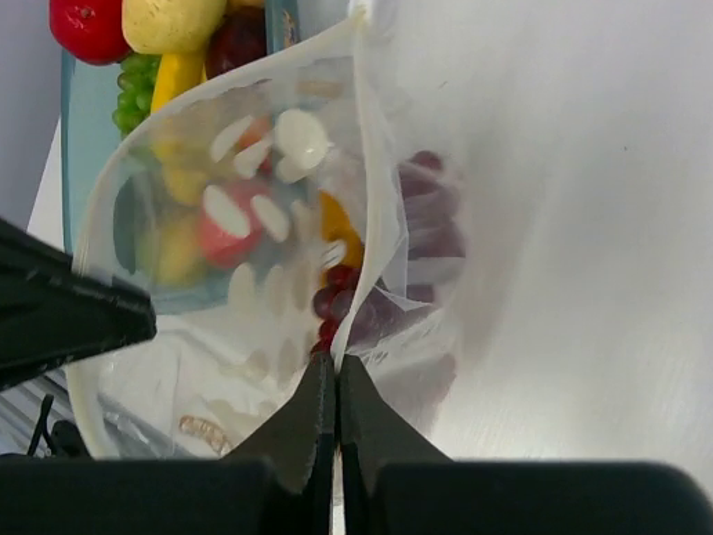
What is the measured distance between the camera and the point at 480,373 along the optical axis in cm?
41.0

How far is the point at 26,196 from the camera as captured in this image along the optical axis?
27.47 inches

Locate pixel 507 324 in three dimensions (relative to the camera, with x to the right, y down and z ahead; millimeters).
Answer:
(113, 43, 405)

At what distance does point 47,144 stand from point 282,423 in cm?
74.0

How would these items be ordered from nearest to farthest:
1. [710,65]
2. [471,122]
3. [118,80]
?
[710,65] → [471,122] → [118,80]

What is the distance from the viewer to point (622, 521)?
0.104 feet

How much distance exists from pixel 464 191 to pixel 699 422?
22.7 centimetres

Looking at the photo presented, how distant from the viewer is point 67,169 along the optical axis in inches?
20.49

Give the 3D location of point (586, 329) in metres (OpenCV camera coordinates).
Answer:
(0.162, 0.044, 0.382)

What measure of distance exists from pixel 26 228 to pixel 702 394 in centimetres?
76.5

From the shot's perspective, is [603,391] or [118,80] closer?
[603,391]

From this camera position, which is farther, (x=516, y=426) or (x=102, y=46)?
(x=102, y=46)

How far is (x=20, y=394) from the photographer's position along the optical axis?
2.090 ft

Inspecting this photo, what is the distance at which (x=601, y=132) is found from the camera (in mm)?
393

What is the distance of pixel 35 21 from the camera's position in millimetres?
638

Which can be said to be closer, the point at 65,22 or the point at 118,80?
the point at 65,22

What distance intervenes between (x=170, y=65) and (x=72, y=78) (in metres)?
0.123

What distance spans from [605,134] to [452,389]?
21.6 centimetres

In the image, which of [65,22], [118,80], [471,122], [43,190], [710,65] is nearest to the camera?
[710,65]

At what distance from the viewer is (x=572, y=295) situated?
1.275ft

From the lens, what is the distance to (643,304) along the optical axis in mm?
369

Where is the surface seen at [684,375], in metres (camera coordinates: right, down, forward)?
(0.215, 0.071, 0.354)

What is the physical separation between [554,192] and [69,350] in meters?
0.342
